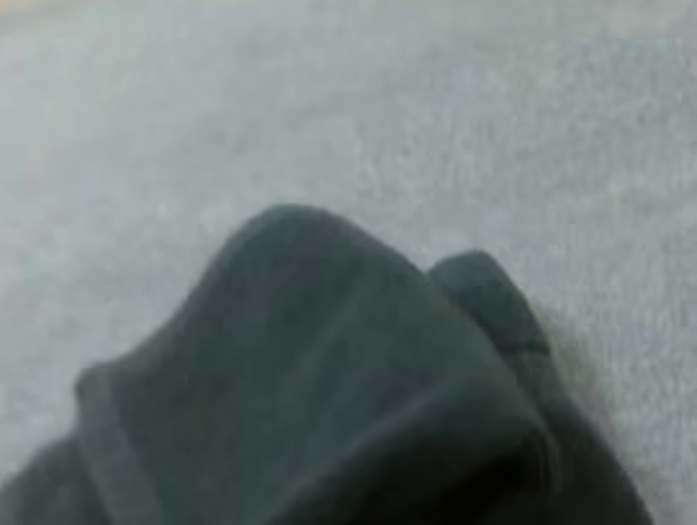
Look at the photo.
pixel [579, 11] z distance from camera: 558 millimetres
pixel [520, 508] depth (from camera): 375 millimetres
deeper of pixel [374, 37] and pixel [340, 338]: Pixel [374, 37]
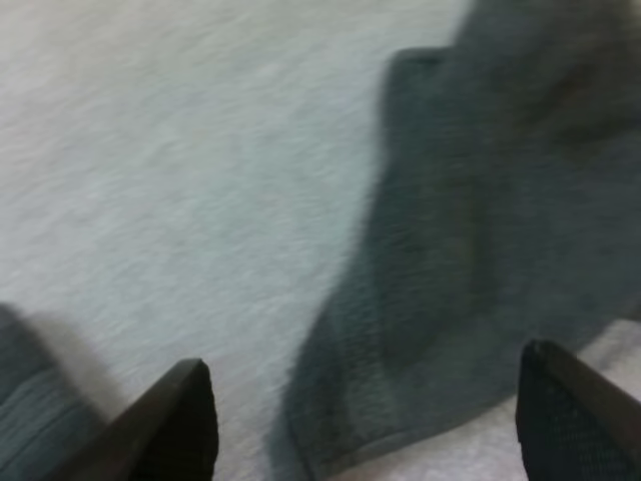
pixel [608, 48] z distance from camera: 345 millimetres
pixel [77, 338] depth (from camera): 304 millimetres
